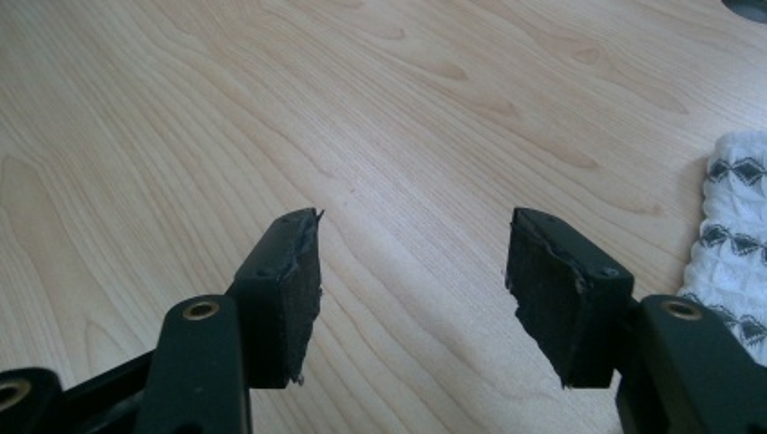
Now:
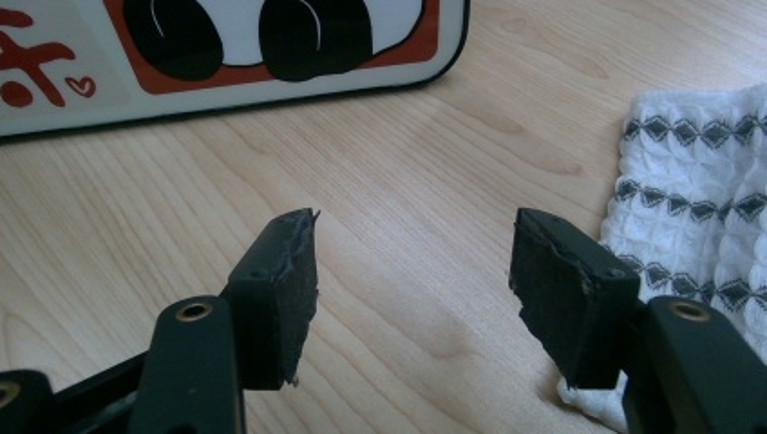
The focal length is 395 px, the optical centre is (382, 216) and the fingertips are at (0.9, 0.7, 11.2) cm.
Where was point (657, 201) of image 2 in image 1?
[749, 250]
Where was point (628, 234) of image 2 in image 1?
[718, 283]
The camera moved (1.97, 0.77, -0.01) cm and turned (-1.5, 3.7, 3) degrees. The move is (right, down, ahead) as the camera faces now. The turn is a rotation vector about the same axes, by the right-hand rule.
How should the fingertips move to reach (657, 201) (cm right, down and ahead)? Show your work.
In image 1: (749, 250)
Lens distortion: small
Corrected for the turn = (749, 250) rotated by (1.5, -3.7, -3) degrees = (705, 221)
Shift in x = 705 - 657 = 48 px
Pixels from centre = 705 - 382 = 323 px
Depth = (focal length · move right - pixels from centre · move ahead) / shift = (395 · 1.97 - 323 · (-0.01)) / 48 = (778.15 - (-3.23)) / 48 = 781.38 / 48 = 16.3 cm
Right of the camera ≈ 11.5 cm
Down from the camera ≈ -0.6 cm
Offset = (right, down, depth) - fingertips = (11.5, -0.6, 16.3) - (0.9, 0.7, 11.2) = (10.6, -1.3, 5.1) cm
Would the fingertips close on that exact spot? no
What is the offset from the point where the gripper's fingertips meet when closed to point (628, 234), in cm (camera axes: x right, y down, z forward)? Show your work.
In image 1: (718, 283)
Lens distortion: small
Corrected for the turn = (718, 283) rotated by (1.5, -3.7, -3) degrees = (678, 253)
Shift in x = 678 - 628 = 50 px
Pixels from centre = 678 - 382 = 296 px
Depth = (focal length · move right - pixels from centre · move ahead) / shift = (395 · 1.97 - 296 · (-0.01)) / 50 = (778.15 - (-2.96)) / 50 = 781.11 / 50 = 15.6 cm
Right of the camera = (x - centre x) · depth / focal length = (628 - 382) · 15.6 / 395 = 9.7 cm
Down from the camera = (y - centre y) · depth / focal length = (234 - 216) · 15.6 / 395 = 0.7 cm
Offset = (right, down, depth) - fingertips = (9.7, 0.7, 15.6) - (0.9, 0.7, 11.2) = (8.8, 0.0, 4.4) cm
Would the fingertips close on that exact spot? no
